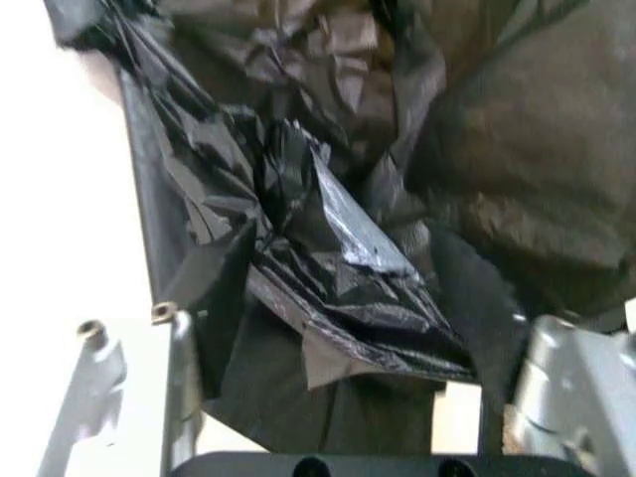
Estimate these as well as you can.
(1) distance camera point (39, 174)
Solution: Close to 20.3 centimeters.
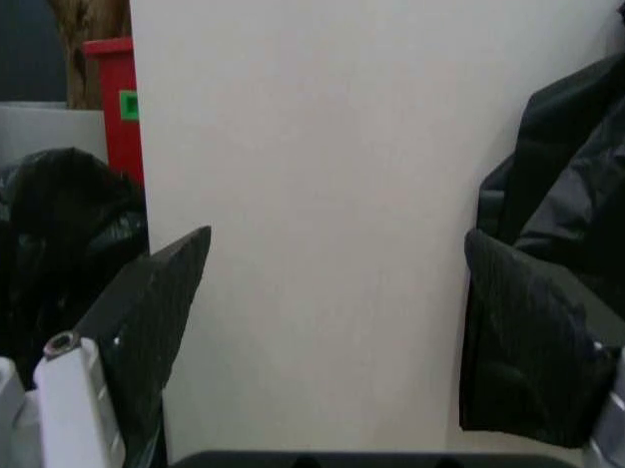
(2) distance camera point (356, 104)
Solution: Close to 40.4 centimeters.
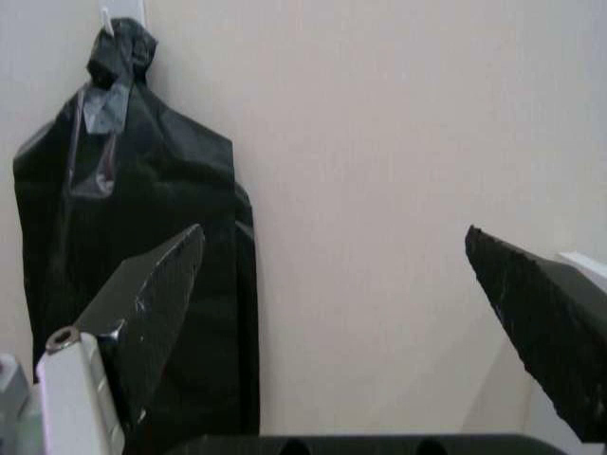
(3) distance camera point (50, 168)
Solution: Close to 37.5 centimeters.
